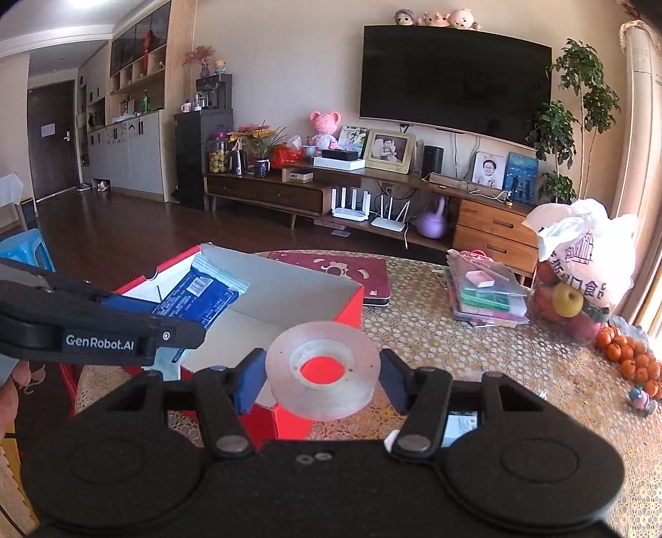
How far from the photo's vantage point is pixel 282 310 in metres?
0.452

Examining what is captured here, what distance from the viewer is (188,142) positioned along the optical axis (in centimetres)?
230.2

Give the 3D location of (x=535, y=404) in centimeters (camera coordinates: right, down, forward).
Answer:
(5.8, 3.4, 6.6)

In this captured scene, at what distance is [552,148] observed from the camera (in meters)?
1.204

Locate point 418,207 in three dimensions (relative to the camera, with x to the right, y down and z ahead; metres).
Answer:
(0.578, -0.465, 1.801)

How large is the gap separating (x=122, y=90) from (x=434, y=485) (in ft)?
14.756

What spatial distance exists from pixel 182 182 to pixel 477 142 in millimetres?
2464

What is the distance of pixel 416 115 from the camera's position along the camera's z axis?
166.1 cm

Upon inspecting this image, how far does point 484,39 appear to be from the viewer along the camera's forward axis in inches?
46.62

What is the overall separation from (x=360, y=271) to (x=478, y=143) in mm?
1568

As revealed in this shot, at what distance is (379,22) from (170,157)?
2297 mm

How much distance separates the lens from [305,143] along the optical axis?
2.147 m

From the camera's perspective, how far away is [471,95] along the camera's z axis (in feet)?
4.648

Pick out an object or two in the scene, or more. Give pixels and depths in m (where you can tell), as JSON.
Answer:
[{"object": "packet", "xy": [198, 296], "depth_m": 0.212}, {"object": "clear tape roll", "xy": [323, 366]}, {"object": "box", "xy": [352, 306], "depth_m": 0.349}]

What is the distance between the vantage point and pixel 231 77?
7.202ft

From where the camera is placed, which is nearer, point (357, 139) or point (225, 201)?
point (357, 139)

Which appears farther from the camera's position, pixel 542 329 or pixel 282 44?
pixel 282 44

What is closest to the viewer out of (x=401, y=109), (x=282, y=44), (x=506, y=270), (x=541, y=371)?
(x=541, y=371)
